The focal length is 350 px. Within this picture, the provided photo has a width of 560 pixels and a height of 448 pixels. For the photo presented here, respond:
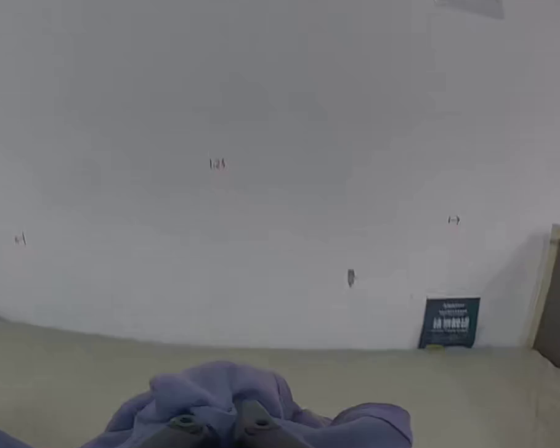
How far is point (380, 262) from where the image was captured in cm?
87.7

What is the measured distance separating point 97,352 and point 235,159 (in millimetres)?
616

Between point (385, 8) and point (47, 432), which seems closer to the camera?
point (47, 432)

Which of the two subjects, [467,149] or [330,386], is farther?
[467,149]

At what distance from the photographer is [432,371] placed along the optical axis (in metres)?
0.76

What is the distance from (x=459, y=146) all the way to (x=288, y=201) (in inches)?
18.36

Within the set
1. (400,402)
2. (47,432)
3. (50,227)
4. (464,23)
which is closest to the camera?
(47,432)

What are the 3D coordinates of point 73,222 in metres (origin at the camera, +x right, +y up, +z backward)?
(-0.575, 0.011, -0.862)

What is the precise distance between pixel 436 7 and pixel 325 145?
19.30 inches

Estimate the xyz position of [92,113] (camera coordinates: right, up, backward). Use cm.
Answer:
(-48.6, 30.5, -80.8)

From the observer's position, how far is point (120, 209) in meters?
0.85

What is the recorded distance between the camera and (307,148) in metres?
0.83

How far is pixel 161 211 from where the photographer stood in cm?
85.4

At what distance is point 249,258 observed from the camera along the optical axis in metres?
0.88

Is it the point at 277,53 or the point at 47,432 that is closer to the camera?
the point at 47,432

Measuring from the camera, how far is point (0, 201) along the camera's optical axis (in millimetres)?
853

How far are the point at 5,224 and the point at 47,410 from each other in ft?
2.11

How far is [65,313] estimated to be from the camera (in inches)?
35.76

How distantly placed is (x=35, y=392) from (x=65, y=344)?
0.23 meters

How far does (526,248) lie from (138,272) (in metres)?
1.10

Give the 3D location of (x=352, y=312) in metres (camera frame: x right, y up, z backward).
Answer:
(0.195, -0.230, -0.900)

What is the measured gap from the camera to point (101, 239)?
0.87 m

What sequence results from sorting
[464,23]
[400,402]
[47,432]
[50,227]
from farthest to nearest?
1. [50,227]
2. [464,23]
3. [400,402]
4. [47,432]
